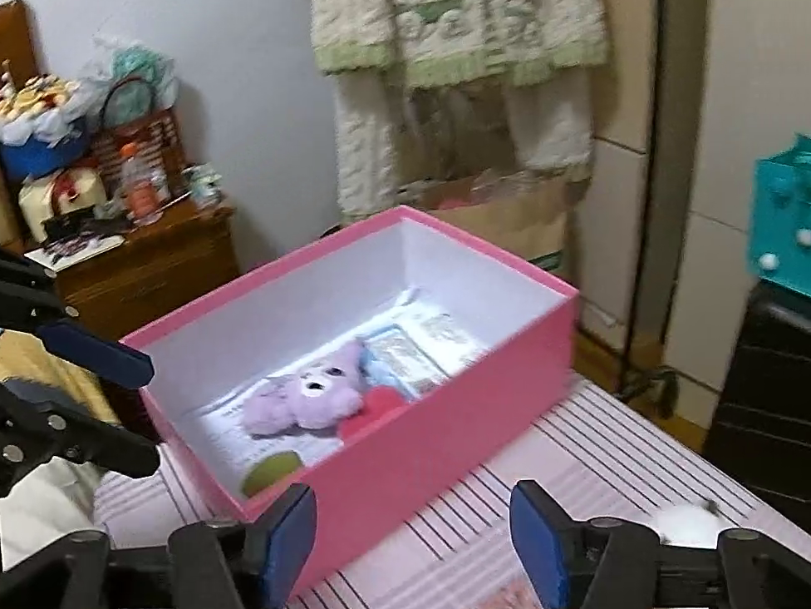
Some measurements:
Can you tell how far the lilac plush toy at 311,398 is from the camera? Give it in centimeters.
47.7 cm

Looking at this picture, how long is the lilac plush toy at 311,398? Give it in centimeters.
10.3 cm

